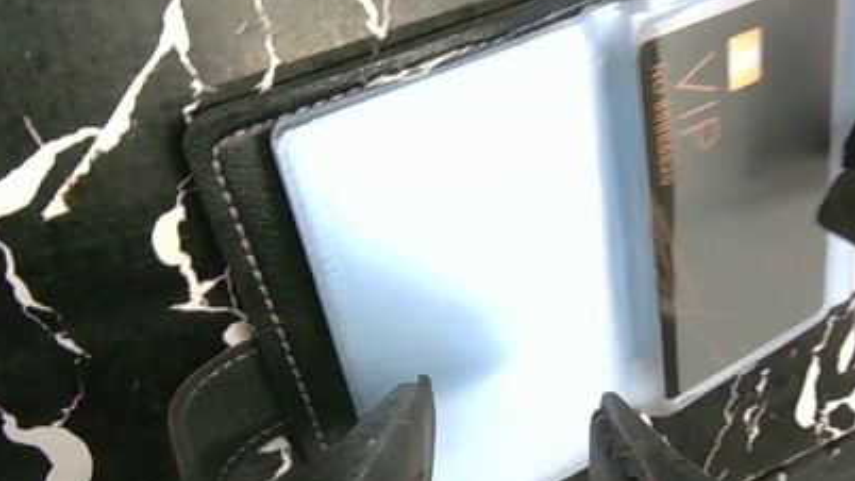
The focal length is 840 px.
Q: quick one: does the black VIP credit card move right or left to get to the card holder at pixel x=541, y=209?
A: left
Q: Quick one: in the image, is the card holder at pixel x=541, y=209 down or up from the black VIP credit card?
A: down
